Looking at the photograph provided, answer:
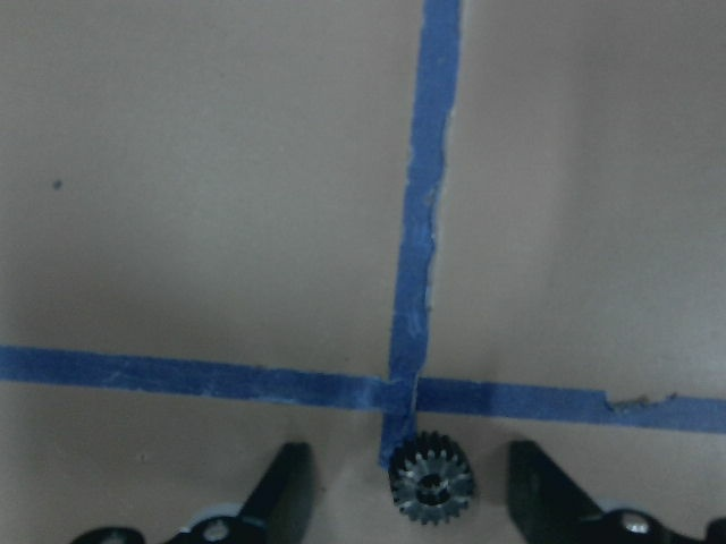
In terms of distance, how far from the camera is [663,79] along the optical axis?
12.9 centimetres

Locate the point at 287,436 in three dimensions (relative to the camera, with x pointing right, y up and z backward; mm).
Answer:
(-22, -45, -146)

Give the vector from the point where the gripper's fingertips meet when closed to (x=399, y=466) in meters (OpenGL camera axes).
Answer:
(-0.003, 0.006, 0.021)

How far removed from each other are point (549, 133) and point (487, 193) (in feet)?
0.07

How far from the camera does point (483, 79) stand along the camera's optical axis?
0.13m

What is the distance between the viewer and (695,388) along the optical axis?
14.3cm

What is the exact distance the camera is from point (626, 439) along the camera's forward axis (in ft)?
0.48

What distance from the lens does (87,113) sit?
0.13 meters

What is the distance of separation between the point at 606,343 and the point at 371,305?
0.06 m

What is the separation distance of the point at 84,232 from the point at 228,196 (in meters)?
0.04

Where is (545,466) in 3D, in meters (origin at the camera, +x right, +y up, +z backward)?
(0.045, -0.048, -0.132)

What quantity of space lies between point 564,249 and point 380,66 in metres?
0.07

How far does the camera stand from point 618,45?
12.7 cm

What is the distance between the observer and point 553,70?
0.13 meters

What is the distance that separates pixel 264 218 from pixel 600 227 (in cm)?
8.6

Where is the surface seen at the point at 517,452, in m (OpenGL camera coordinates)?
(0.042, -0.050, -0.146)

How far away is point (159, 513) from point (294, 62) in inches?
5.10

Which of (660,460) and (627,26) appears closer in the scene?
(627,26)

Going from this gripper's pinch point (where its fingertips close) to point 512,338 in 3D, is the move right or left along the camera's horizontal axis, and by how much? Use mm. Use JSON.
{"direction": "right", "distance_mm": 27}

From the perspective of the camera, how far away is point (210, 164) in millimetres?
133

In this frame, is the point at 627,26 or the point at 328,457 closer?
the point at 627,26

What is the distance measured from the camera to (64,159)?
0.13m

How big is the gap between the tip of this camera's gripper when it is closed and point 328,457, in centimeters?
2.7

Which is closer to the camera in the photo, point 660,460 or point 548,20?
point 548,20
